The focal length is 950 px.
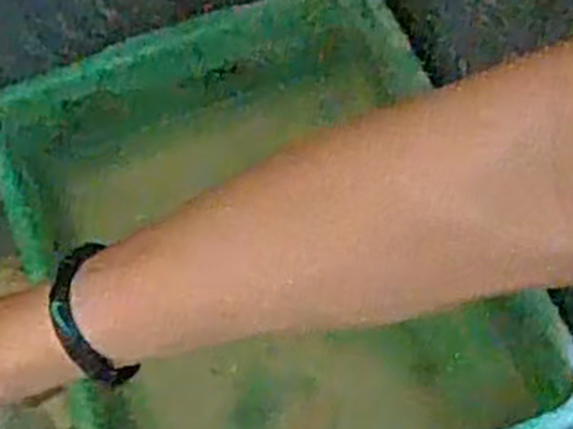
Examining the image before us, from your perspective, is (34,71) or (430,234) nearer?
(430,234)

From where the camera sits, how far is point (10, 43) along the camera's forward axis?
705 mm

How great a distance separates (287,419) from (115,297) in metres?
0.352

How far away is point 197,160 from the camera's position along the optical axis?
80.2cm

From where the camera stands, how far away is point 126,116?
2.520 feet

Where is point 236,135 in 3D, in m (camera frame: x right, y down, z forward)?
(-0.040, -0.066, 0.808)

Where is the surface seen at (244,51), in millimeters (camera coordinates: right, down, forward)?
(-32, -128, 769)

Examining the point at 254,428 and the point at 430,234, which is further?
the point at 254,428

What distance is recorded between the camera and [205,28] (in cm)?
74.8

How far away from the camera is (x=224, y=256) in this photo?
34.3cm

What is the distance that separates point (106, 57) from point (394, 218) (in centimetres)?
47.4

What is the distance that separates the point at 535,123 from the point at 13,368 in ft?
0.767

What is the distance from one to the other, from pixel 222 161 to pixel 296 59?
108 millimetres

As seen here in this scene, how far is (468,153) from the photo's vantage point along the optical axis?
29.5cm

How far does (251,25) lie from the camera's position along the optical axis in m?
0.755

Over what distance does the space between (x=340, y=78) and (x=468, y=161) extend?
1.653 feet

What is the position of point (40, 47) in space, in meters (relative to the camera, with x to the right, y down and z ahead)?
(-0.174, -0.119, 0.718)

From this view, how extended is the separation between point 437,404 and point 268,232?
0.399m

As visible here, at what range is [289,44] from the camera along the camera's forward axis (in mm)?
769

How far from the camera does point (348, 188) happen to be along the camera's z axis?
0.315m
